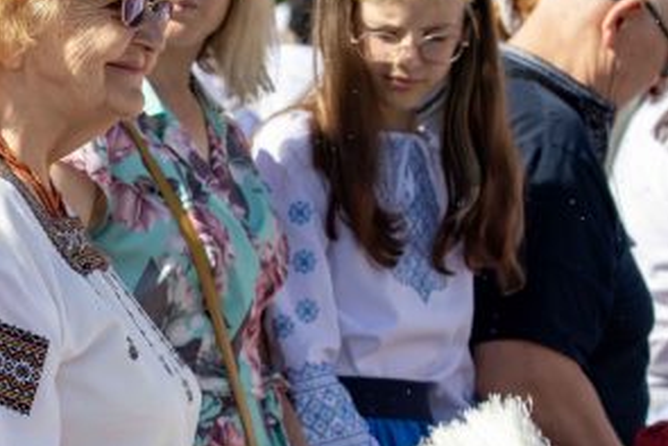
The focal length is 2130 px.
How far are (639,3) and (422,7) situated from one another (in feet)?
2.62

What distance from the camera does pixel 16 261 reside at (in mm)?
2493

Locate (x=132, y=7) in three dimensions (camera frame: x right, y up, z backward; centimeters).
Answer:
(-26, 28, -280)

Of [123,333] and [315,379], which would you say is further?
[315,379]

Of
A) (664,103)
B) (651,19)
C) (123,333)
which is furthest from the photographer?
(664,103)

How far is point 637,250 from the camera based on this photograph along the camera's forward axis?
5.64 m

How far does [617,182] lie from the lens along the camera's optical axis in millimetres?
5831

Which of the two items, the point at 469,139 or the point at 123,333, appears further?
the point at 469,139

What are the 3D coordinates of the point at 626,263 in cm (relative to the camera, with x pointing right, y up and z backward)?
(56, -8, -414)

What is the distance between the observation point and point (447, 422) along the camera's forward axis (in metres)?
3.79

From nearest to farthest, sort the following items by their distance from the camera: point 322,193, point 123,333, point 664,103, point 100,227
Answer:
point 123,333, point 100,227, point 322,193, point 664,103

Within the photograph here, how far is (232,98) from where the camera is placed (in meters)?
4.11

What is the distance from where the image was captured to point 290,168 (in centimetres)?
379

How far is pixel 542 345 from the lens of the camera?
12.9ft

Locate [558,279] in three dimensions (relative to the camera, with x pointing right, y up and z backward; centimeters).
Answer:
(41, -10, -395)

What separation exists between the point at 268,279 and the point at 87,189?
16.9 inches

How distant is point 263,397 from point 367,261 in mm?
457

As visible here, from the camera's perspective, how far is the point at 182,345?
3156 millimetres

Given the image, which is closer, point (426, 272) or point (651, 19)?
point (426, 272)

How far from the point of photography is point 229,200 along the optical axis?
335cm

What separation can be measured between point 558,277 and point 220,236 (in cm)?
93

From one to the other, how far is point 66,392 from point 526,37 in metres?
2.13

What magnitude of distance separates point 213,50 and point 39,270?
1.19m
